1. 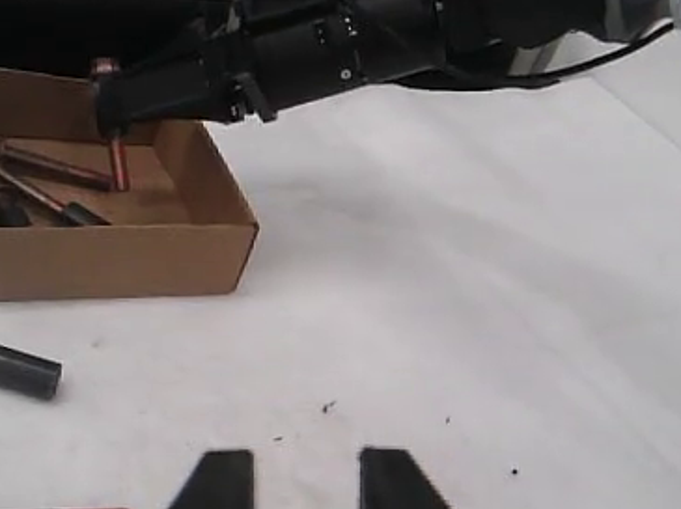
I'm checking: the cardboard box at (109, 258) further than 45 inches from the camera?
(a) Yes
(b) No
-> b
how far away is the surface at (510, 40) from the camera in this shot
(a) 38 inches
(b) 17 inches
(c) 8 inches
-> b
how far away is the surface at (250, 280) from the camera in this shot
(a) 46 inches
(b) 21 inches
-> b
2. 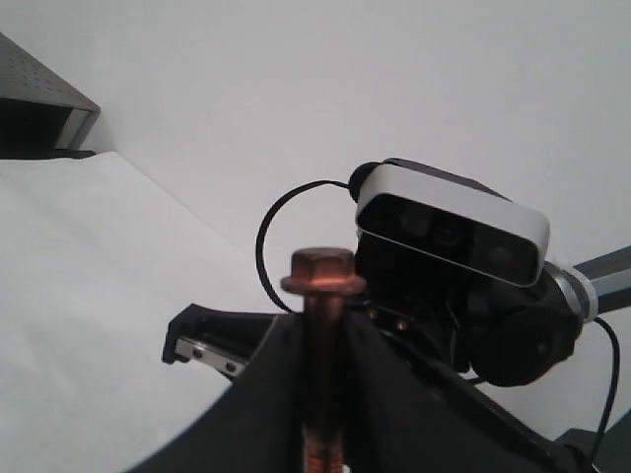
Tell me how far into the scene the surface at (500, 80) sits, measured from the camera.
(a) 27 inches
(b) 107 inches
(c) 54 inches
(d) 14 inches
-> a
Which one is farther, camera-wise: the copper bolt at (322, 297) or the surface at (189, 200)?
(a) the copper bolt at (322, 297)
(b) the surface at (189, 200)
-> b
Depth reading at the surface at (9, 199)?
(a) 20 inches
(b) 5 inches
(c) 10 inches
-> a
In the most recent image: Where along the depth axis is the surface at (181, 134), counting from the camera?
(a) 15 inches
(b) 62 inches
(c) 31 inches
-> c
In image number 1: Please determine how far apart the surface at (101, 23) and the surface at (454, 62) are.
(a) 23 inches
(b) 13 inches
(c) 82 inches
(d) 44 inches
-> b
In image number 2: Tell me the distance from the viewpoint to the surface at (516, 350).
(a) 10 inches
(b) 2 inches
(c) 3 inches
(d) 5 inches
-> a
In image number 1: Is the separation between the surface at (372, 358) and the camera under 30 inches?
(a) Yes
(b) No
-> a
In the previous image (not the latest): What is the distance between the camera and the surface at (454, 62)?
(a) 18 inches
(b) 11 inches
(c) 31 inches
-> a
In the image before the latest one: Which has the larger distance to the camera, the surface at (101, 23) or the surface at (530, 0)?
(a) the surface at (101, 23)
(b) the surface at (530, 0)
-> a
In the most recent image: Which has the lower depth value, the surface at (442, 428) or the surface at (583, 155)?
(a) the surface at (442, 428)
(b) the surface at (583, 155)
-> a
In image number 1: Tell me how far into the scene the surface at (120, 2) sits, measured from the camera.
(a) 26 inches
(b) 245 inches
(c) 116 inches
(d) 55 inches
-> a
